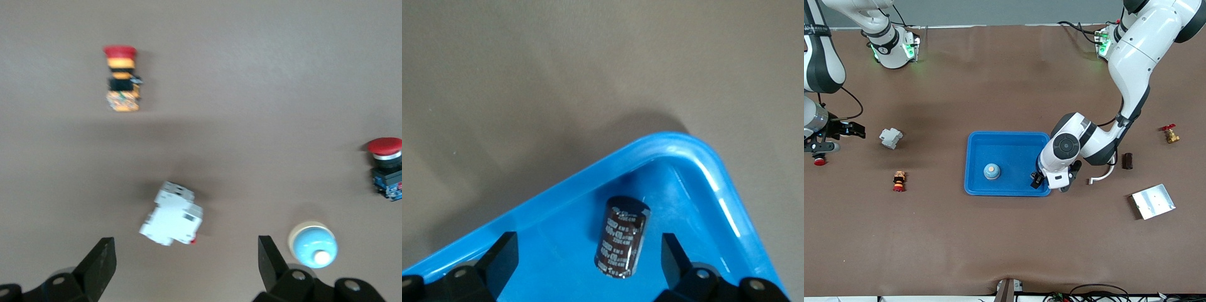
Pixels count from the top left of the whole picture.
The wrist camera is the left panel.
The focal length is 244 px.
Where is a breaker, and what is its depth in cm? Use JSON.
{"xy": [171, 213], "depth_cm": 32.7}
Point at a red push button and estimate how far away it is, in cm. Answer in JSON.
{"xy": [385, 167], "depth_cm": 30.9}
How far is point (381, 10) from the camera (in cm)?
29.0
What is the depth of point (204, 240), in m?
0.374
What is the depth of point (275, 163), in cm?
34.0
